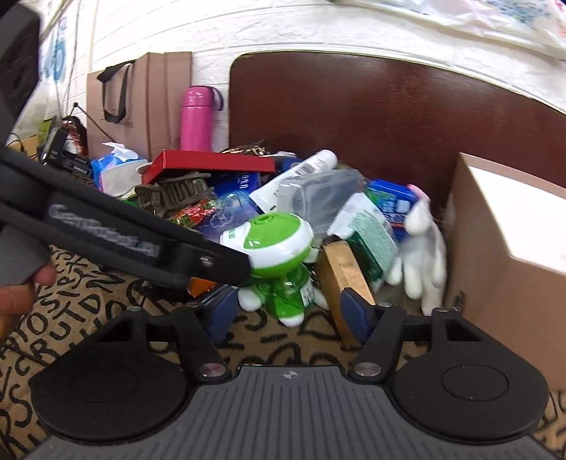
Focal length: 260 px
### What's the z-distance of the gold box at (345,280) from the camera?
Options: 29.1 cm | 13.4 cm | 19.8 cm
19.8 cm

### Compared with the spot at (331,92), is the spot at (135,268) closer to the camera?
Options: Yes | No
Yes

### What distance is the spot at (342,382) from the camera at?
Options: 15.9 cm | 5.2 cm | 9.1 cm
5.2 cm

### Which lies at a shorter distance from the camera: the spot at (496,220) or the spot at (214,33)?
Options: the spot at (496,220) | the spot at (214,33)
the spot at (496,220)

